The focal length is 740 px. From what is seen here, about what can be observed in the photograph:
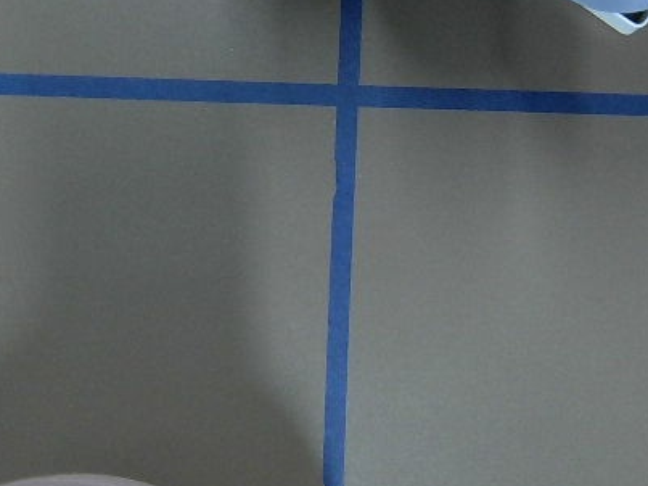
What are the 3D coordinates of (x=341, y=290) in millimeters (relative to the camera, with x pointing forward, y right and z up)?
(351, 8, -22)

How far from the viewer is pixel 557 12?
340mm

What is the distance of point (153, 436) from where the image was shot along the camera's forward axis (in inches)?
14.08

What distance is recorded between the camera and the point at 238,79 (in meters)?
0.348

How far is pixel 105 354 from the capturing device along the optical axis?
1.170 ft

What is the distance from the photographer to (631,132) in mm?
342

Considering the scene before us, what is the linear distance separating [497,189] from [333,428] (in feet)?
0.450

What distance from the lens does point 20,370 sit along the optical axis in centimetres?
35.9

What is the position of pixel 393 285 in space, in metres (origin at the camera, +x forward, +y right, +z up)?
(0.350, 0.033, -0.020)

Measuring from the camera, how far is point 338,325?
0.352 meters

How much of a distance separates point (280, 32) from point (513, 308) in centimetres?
16.9

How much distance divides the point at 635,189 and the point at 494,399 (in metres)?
0.119

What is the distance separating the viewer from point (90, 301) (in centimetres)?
35.6

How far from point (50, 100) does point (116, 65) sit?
35 mm

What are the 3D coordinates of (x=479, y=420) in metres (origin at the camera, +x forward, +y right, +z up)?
(0.352, 0.074, -0.084)

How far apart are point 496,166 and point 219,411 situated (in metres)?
0.174

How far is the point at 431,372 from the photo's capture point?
0.352 metres

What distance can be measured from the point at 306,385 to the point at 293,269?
55 mm
